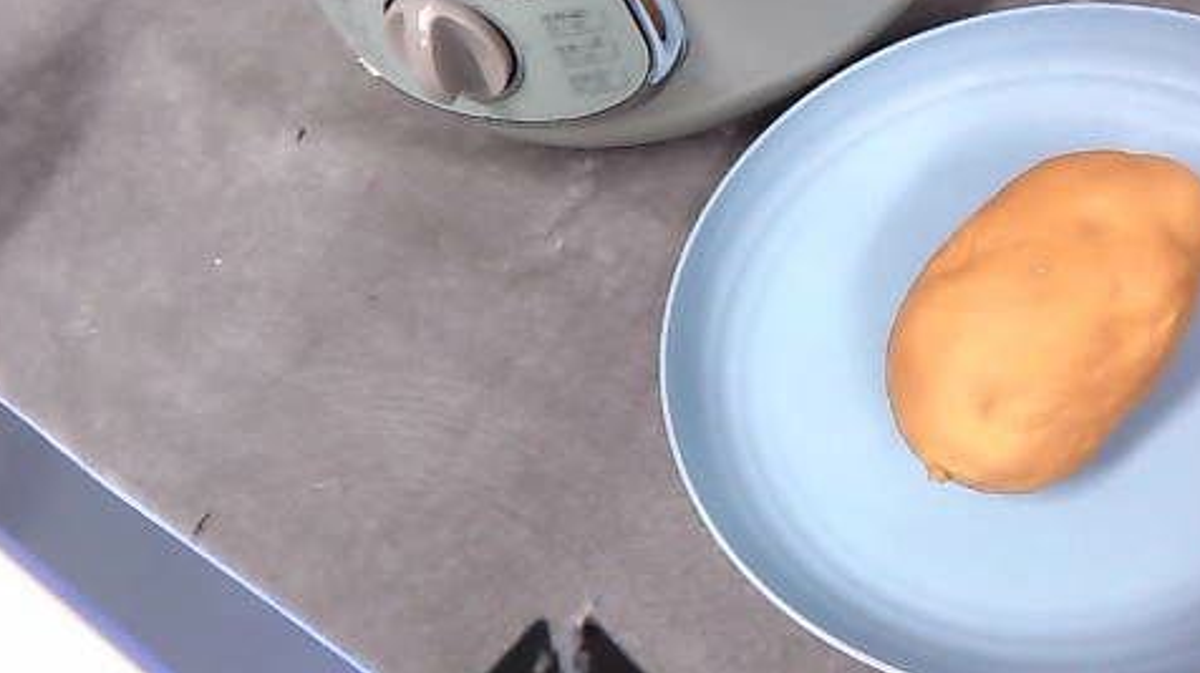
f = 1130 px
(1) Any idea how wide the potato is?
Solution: 5.9 centimeters
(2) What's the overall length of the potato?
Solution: 9.3 centimeters
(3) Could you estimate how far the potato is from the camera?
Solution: 26.6 centimeters
